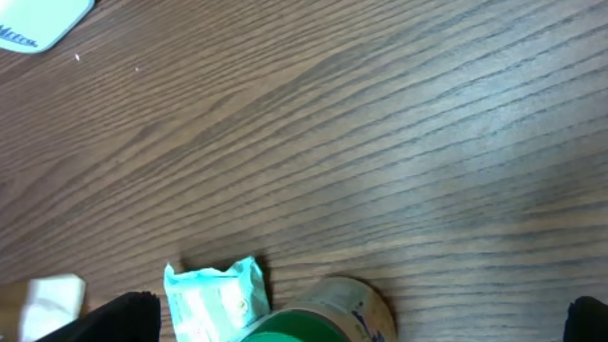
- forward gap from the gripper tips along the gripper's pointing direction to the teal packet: 13.7 cm
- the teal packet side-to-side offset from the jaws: Left by 9.4 cm
